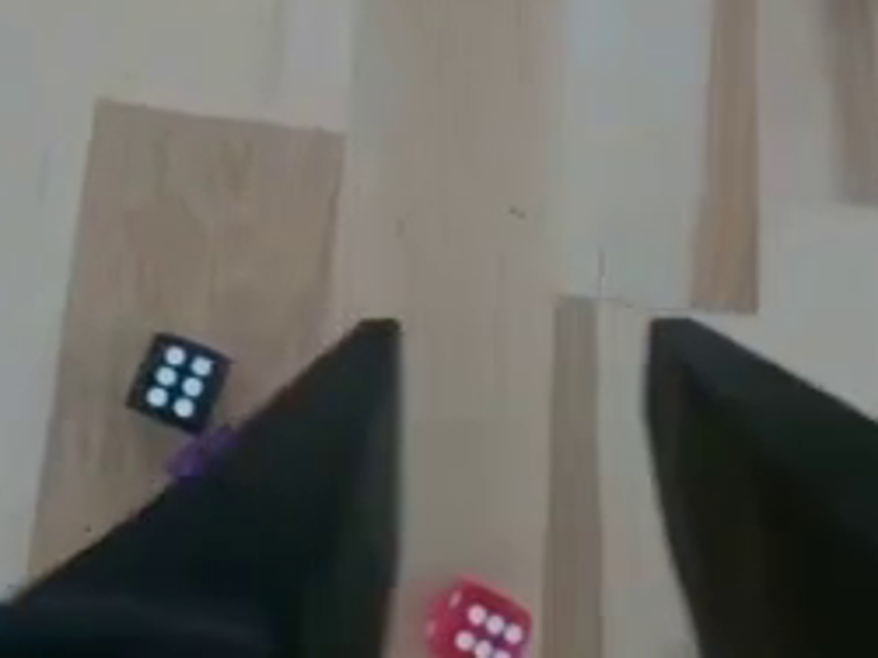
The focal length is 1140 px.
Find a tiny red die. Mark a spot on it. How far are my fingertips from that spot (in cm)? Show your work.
Where the fingertips would meet: pixel (539, 364), depth: about 11.0 cm
Tiny red die: pixel (477, 628), depth: about 19.5 cm
Forward = object depth - fingertip depth = 19.5 - 11.0 = 8.5 cm
Right of the fingertips: about -0.3 cm
Down from the fingertips: about 6.0 cm
Straight-line distance = sqrt(forward^2 + right^2 + down^2) = sqrt(8.5^2 + (-0.3)^2 + 6.0^2) = 10.4 cm
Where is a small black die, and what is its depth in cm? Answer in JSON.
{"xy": [183, 369], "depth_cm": 18.6}
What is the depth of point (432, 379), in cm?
20.9
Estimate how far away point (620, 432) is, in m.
0.216
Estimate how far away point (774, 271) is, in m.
0.232
